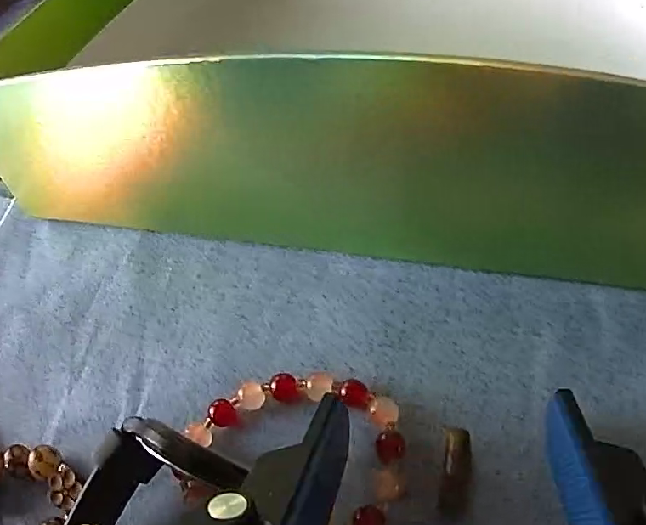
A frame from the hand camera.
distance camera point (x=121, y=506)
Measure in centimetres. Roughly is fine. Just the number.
12
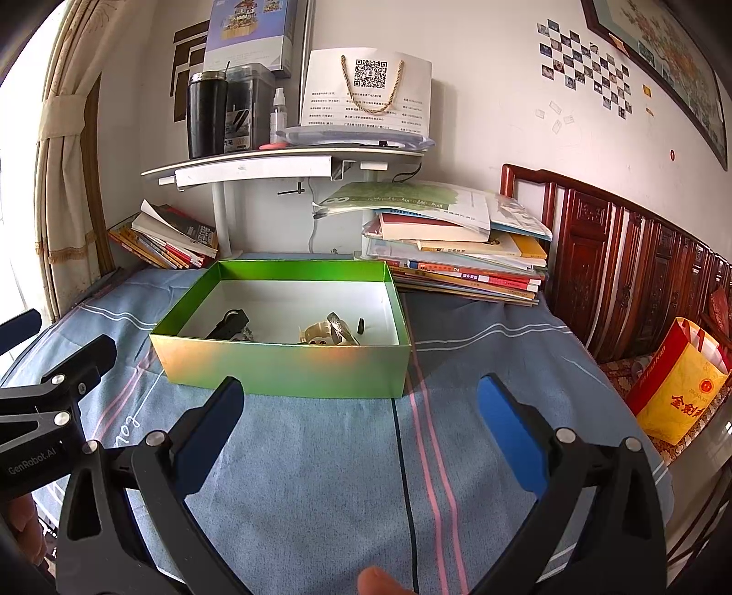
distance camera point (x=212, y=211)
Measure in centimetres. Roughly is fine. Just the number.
63
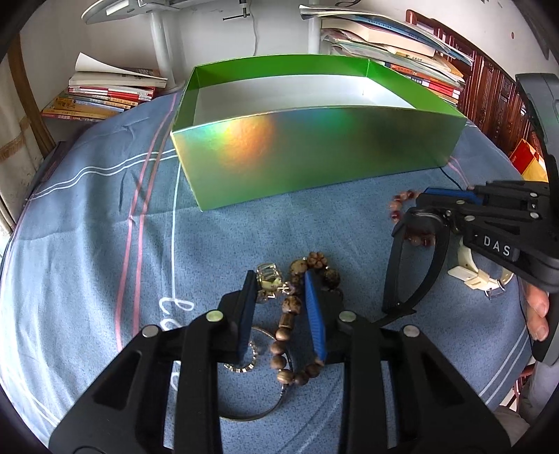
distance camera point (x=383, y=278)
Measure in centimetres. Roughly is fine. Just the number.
13
